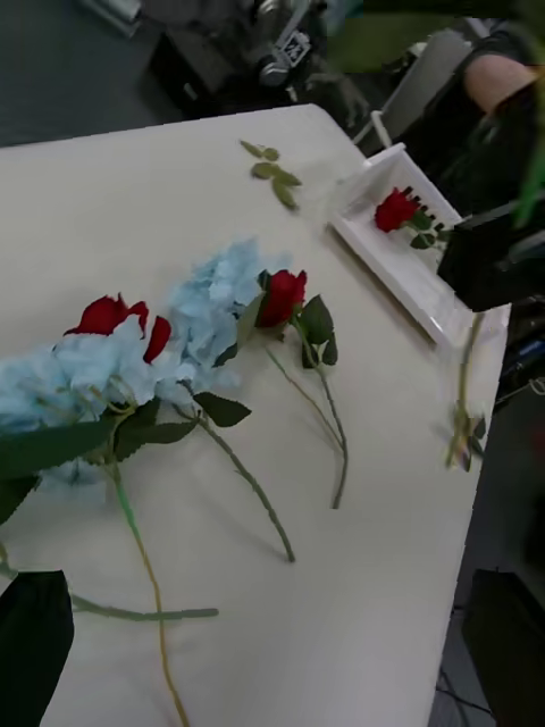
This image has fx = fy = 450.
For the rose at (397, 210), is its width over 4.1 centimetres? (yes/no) Yes
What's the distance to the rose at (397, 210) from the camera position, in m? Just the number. 0.840
